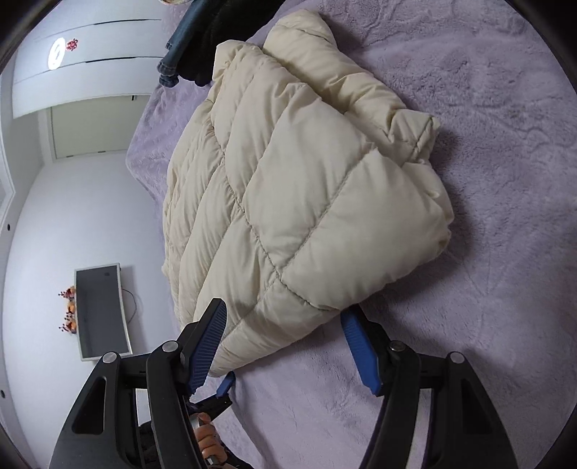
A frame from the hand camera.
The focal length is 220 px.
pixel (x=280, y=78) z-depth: 7.6 cm
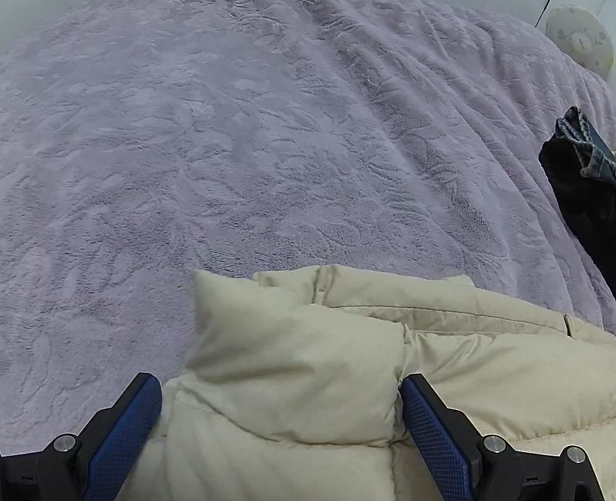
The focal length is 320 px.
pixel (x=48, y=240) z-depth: 13.5 cm
